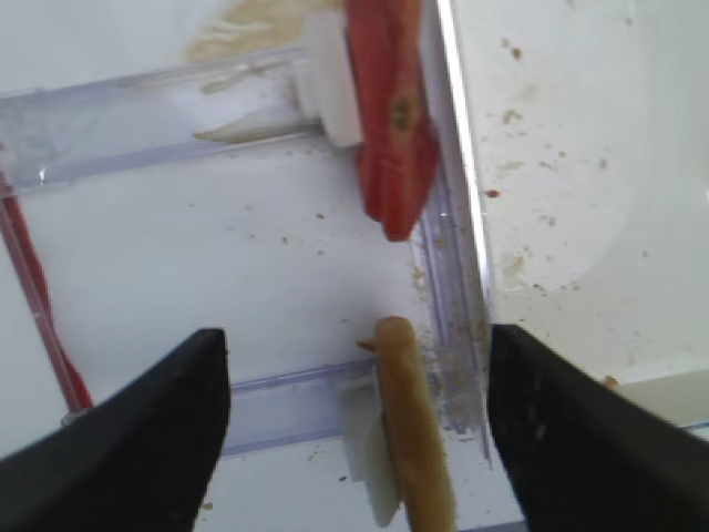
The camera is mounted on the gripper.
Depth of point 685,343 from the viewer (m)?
0.247 m

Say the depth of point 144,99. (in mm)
212 mm

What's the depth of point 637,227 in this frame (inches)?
9.1 in

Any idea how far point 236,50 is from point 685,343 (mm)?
231 mm

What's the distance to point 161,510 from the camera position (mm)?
84 mm

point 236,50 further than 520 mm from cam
No

